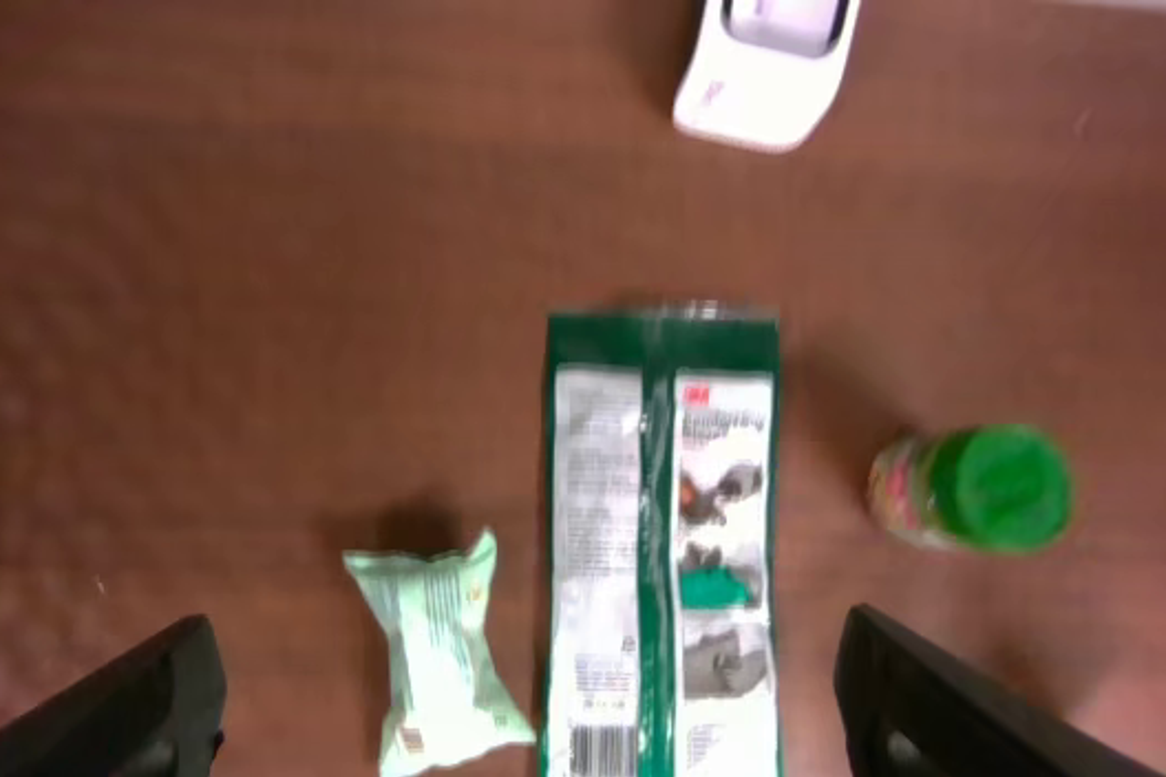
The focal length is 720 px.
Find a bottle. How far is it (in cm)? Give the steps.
Position in the image: (970, 486)
Edge pixels: (969, 429), (969, 548)
Apparent span = 548 - 429 = 119 px
Actual span ≈ 6.3 cm
Distance from the camera = focal length * actual span / apparent span = 720 * 6.3 / 119 = 38.1 cm
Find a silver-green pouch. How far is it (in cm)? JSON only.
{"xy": [456, 718], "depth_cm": 36.1}
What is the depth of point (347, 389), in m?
0.416
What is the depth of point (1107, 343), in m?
0.488
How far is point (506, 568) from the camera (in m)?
0.413
